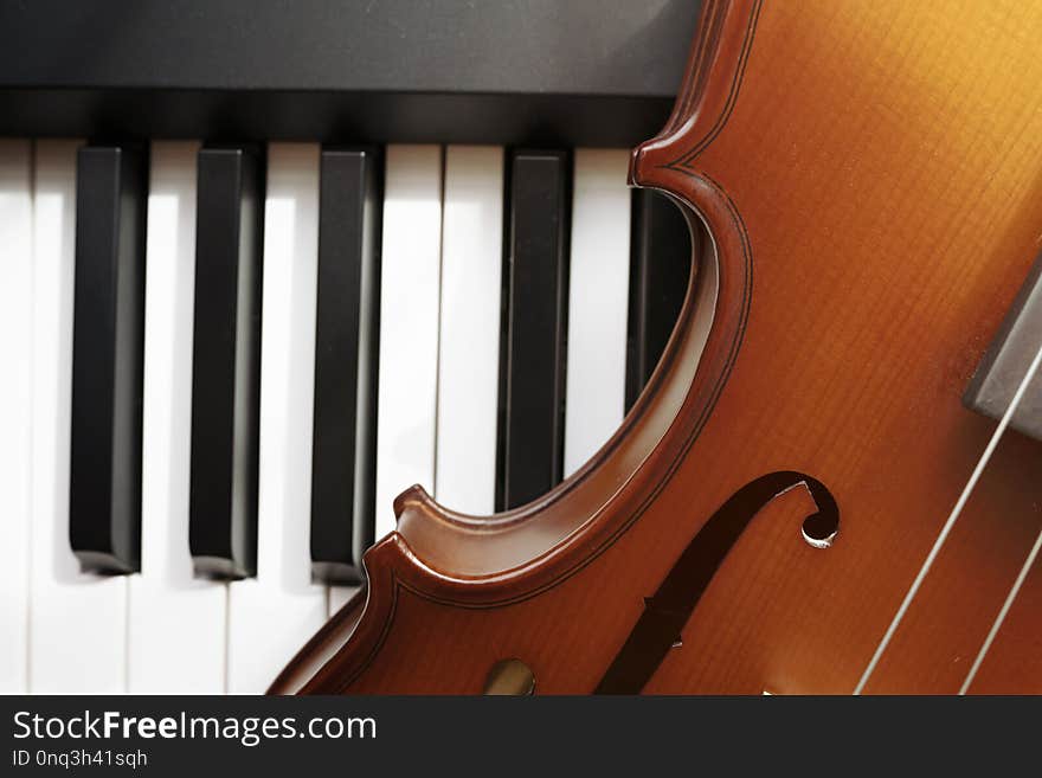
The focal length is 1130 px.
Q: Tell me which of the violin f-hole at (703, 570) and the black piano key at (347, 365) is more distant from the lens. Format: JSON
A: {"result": "black piano key"}
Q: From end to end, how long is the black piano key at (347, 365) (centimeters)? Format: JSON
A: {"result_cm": 9}
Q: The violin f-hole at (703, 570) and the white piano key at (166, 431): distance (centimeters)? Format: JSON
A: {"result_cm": 13}
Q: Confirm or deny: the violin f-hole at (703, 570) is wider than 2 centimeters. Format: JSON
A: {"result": false}
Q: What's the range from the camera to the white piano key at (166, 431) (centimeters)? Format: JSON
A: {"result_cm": 26}
